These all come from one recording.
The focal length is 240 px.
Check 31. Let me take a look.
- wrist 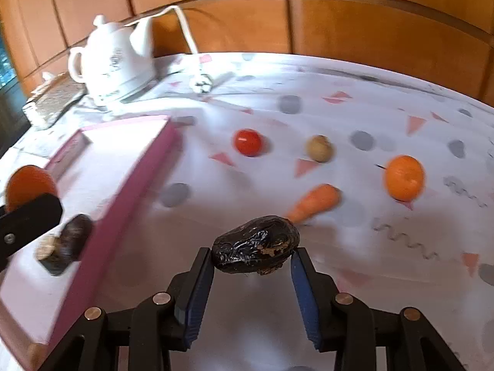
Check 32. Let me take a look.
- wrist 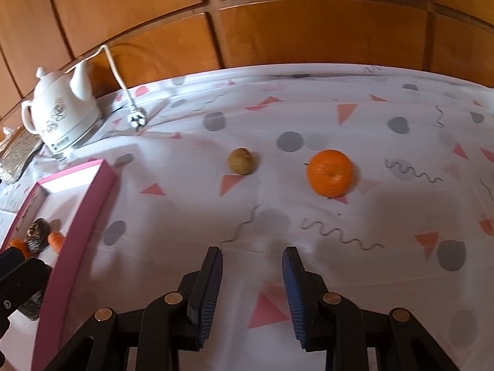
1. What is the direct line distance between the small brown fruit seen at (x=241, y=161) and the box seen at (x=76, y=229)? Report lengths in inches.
7.2 inches
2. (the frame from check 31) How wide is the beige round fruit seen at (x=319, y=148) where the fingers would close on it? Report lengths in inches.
1.0 inches
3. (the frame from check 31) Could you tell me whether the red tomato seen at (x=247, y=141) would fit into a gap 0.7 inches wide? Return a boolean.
False
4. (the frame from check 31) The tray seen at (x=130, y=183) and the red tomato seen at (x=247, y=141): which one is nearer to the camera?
The tray
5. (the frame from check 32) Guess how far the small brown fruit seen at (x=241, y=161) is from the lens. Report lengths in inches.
9.0 inches
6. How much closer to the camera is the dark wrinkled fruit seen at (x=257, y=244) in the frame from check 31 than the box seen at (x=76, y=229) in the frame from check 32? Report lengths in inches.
3.2 inches
